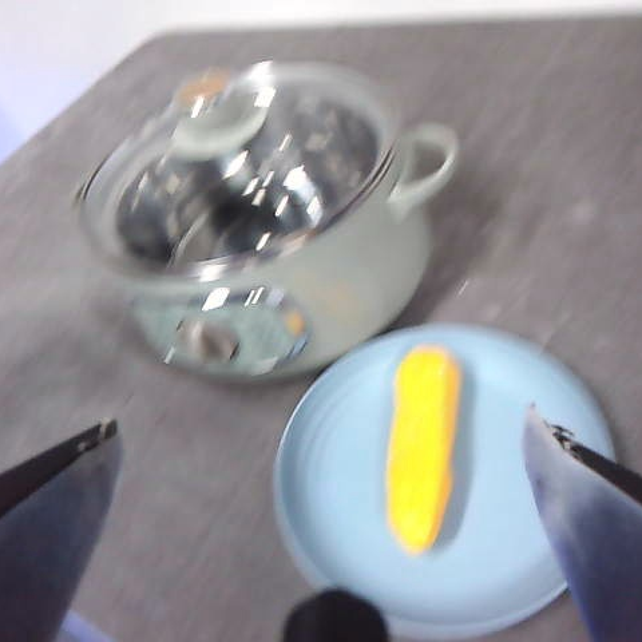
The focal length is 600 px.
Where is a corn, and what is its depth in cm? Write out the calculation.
Position in the image: (421, 446)
Edges: (412, 554), (430, 346)
Apparent span = sqrt((430 - 412)^2 + (554 - 346)^2) = 209 px
True span: about 13.0 cm
Distance = focal length * true span / apparent span = 600 * 13.0 / 209 = 37.3 cm
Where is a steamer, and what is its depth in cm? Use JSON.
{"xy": [290, 256], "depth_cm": 36.1}
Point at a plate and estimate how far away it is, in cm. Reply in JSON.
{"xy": [336, 514], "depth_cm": 37.8}
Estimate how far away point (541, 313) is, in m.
0.440
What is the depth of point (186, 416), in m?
0.470
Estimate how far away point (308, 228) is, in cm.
36.4
